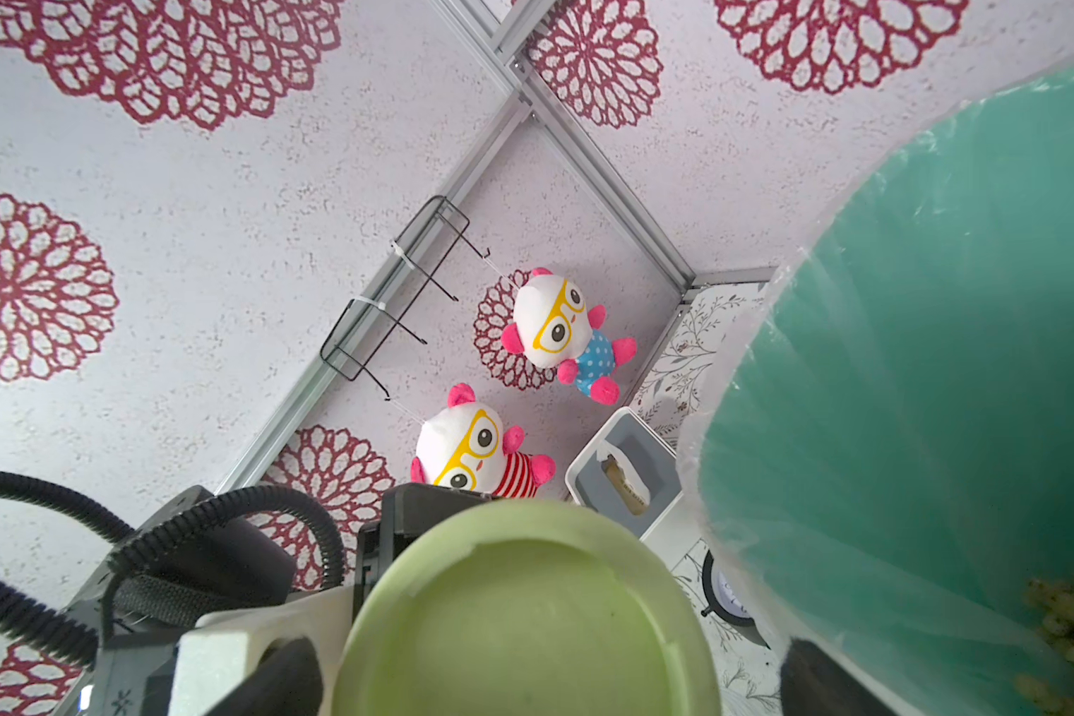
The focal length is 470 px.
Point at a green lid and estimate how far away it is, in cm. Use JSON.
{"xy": [526, 707], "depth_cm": 9.2}
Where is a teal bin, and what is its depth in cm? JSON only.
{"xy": [974, 414], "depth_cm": 23.9}
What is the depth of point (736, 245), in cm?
68.8
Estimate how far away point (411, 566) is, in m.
0.091
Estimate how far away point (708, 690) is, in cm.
8.9
